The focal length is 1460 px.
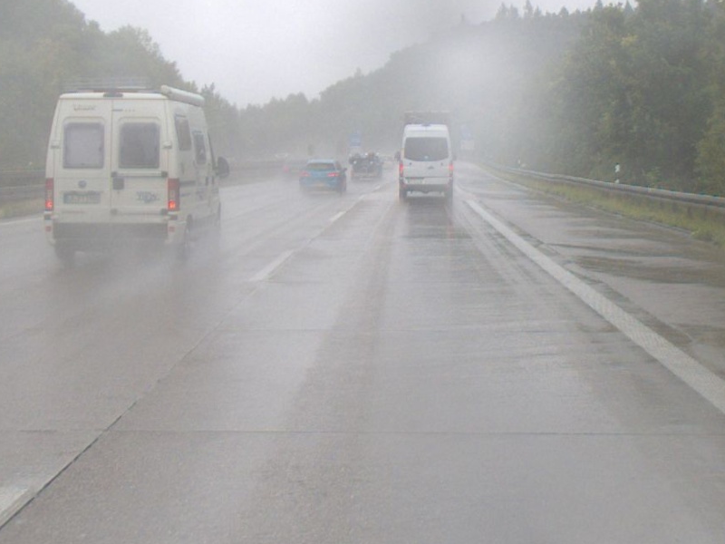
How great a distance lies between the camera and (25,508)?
6837 millimetres

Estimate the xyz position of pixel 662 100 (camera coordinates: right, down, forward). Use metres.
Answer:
(13.89, -7.59, 67.02)

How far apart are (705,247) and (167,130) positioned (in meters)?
12.4

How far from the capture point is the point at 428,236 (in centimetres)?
5197

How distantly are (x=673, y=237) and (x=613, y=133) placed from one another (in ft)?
139

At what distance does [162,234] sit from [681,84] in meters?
49.3

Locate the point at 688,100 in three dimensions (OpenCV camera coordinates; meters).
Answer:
(15.07, -7.55, 66.77)

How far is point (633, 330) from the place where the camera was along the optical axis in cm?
1362

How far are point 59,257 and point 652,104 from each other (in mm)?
50634

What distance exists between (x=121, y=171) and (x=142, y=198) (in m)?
0.45

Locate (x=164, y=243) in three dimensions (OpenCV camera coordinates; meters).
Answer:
(-2.68, -0.38, 20.02)

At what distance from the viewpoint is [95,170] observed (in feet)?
65.8

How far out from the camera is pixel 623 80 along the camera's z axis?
69.2 metres

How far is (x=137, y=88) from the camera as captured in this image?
20188 mm

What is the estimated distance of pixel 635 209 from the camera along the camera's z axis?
128ft

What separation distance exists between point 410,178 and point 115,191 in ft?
106

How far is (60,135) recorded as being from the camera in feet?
66.0

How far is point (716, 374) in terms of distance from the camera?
1093cm
